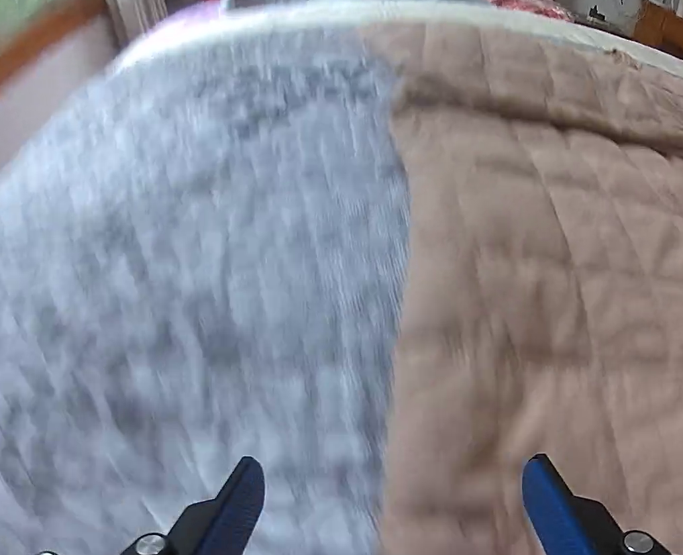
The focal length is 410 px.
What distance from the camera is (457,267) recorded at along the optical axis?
0.536 feet

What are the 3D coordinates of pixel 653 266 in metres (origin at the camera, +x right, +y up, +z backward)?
(0.163, 0.013, -0.171)

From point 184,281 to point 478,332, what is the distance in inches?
5.73

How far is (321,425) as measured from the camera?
0.493ft

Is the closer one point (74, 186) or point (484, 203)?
point (484, 203)

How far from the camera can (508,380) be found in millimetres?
137

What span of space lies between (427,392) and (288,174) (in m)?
0.170

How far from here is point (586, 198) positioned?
0.666ft

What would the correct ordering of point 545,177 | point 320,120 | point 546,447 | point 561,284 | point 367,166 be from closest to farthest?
1. point 546,447
2. point 561,284
3. point 545,177
4. point 367,166
5. point 320,120

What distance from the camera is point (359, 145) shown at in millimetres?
265

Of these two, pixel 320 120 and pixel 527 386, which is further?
pixel 320 120

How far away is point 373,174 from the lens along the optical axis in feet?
0.799

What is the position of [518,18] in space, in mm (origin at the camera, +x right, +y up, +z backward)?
(272, 452, -541)

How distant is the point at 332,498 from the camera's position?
13.3 centimetres

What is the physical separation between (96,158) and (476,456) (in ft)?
1.190

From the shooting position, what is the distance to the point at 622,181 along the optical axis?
218mm

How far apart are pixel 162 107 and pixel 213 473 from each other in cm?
34.5

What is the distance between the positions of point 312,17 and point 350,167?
16.78 inches

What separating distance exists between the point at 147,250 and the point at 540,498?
225mm

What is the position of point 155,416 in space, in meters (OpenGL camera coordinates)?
(-0.083, -0.056, -0.158)

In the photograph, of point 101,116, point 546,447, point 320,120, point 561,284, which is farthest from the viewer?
point 101,116

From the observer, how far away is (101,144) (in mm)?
322

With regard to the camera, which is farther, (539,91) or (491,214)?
(539,91)
